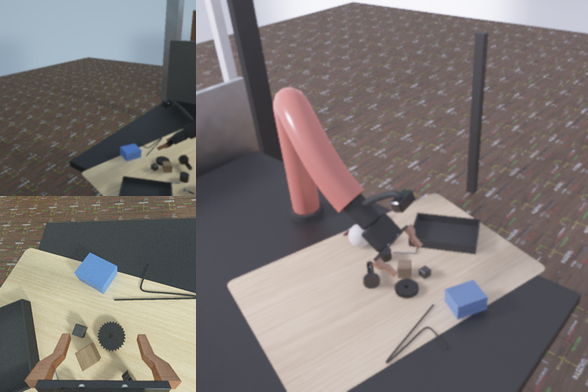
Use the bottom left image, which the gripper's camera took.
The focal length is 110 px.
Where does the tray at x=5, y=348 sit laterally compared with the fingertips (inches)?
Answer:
Something like 8.0 in to the left.
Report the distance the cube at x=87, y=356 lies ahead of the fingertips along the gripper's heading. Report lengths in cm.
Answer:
Around 1.0 cm to go.
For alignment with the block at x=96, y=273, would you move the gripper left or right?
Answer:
It's left for the block at x=96, y=273.
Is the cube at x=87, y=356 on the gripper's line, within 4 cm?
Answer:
No
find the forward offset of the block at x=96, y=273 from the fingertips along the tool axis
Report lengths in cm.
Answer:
About 12.1 cm, forward only.
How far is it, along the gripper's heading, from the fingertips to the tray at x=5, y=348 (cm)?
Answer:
4.3 cm in the pointing direction.
